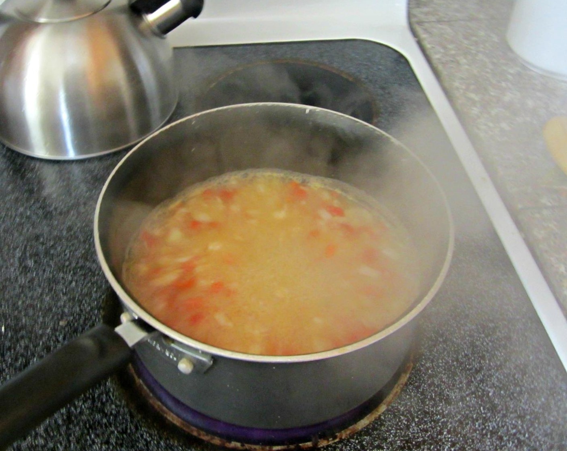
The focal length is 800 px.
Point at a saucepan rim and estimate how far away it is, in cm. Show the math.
Location: (258, 357)
Edges: (97, 249), (451, 255)
Size in pixels = sqrt((451 - 97)^2 + (255 - 249)^2) = 354 px
Physical size ≈ 20.0 cm
Depth = focal length * physical size / size in pixels = 800 * 20.0 / 354 = 45.2 cm
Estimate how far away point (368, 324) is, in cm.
55.8
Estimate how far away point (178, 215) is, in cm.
64.6
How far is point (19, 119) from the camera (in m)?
0.645
